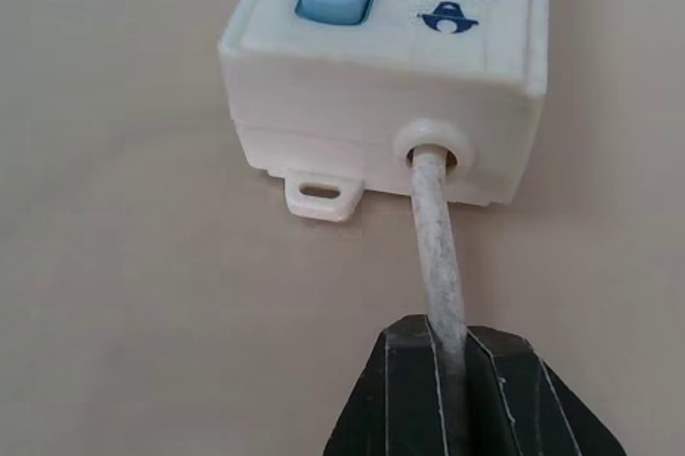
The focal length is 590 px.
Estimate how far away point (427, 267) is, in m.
0.101
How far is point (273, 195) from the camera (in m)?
0.136
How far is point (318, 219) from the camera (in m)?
0.134
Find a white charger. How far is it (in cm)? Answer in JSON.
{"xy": [371, 47], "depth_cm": 10.3}
